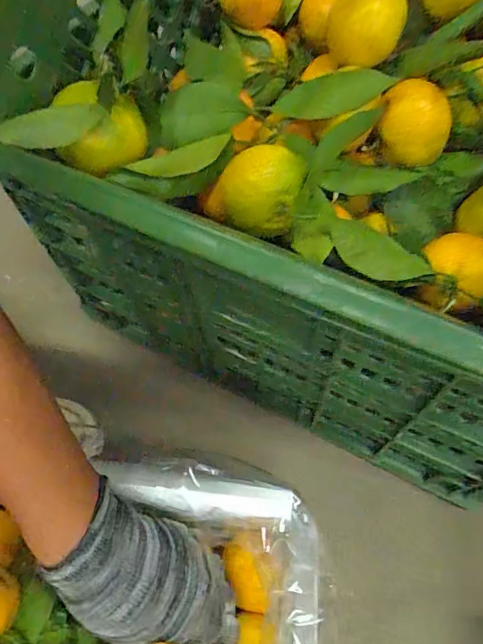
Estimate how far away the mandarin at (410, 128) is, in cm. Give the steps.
Endpoints: (414, 78), (414, 167)
True span ≈ 6.5 cm
Span in the image = 167 − 78 = 89 px
Focal length ≈ 460 px
Depth = focal length × true span ÷ span in the image = 460 × 6.5 ÷ 89 = 33.6 cm
